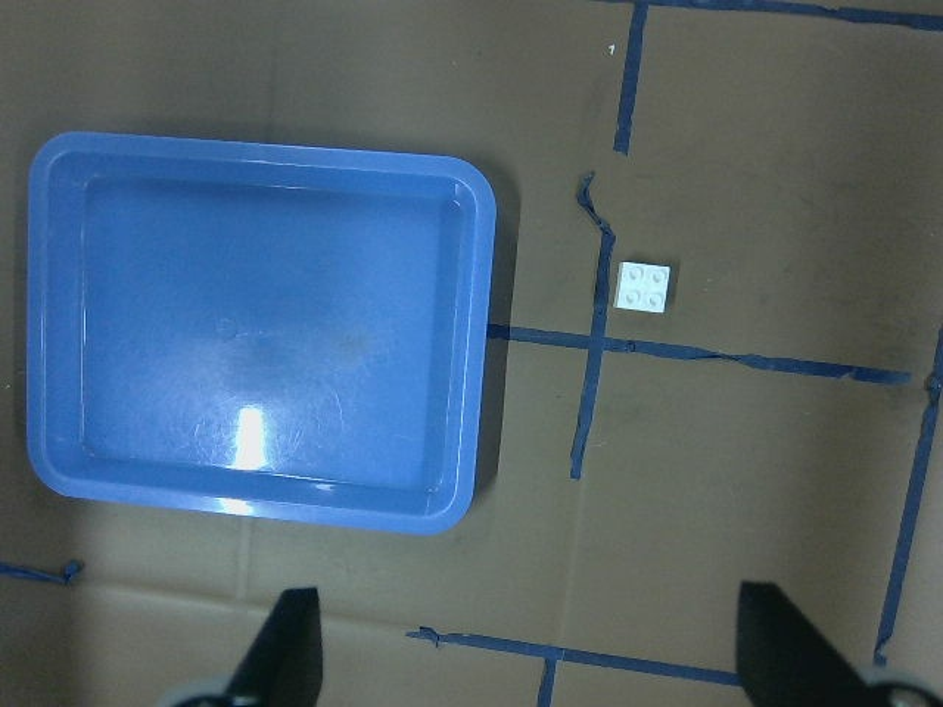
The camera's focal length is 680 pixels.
Does the tray at <265, 323> surpass 800 millimetres in width? (Y/N)
N
Can you tell how far the tray at <265, 323> is from the camera (mm)? No need to be exact. Just the number.
511
